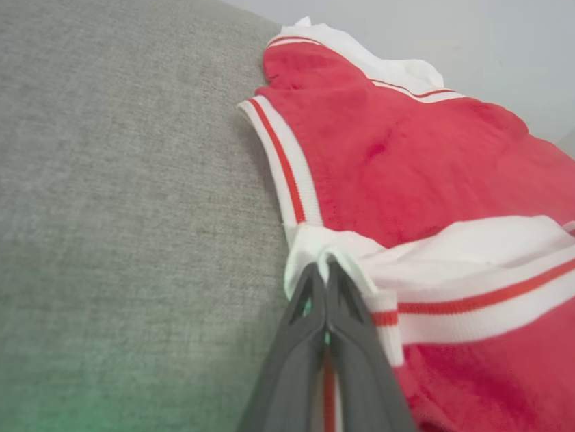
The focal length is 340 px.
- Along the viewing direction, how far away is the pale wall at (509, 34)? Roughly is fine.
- 459 millimeters
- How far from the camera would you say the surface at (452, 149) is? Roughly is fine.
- 188 millimeters
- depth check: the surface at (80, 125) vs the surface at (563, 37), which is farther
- the surface at (563, 37)
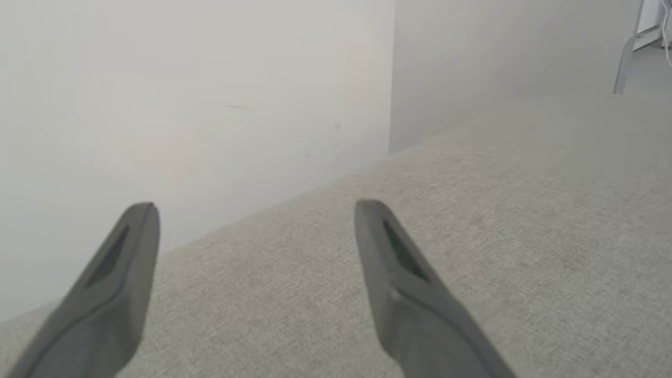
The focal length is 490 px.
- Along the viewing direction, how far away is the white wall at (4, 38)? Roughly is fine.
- 344 millimeters
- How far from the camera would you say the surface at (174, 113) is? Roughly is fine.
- 472 millimeters
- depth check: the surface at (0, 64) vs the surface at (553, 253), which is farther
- the surface at (0, 64)
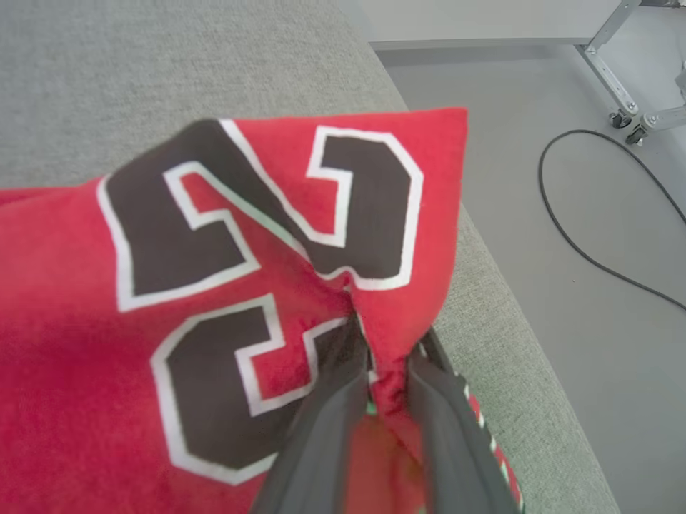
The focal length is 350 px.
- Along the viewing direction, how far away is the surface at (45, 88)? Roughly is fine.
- 163 millimeters
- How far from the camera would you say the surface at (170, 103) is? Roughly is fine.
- 172 millimeters
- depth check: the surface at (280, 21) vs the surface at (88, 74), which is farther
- the surface at (280, 21)
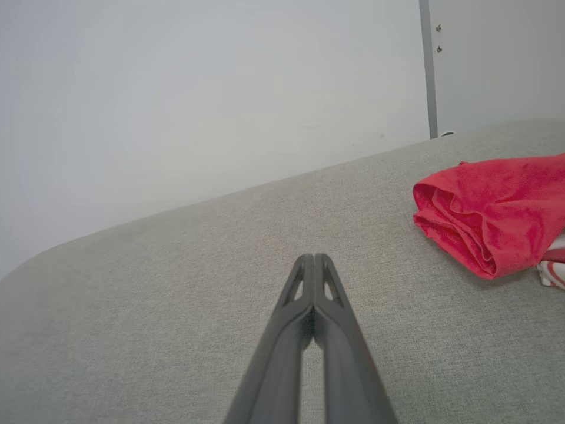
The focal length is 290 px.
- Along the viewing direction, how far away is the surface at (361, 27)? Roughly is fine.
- 539 millimeters
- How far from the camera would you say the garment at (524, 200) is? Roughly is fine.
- 198 millimeters
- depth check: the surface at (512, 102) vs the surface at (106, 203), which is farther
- the surface at (106, 203)
